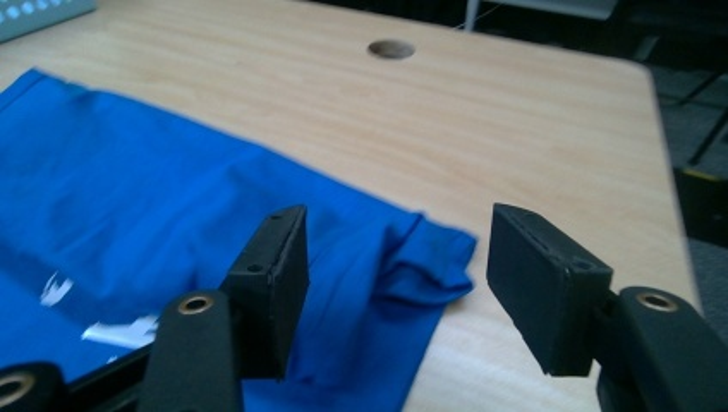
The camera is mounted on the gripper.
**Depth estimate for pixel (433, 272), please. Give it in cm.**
18.9 cm

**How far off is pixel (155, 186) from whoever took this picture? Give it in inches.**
8.9 in

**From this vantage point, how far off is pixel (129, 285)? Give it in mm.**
178 mm

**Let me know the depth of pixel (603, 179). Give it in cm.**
25.7 cm

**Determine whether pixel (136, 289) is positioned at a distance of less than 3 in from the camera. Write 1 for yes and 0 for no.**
0

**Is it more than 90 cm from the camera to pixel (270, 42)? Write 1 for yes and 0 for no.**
0

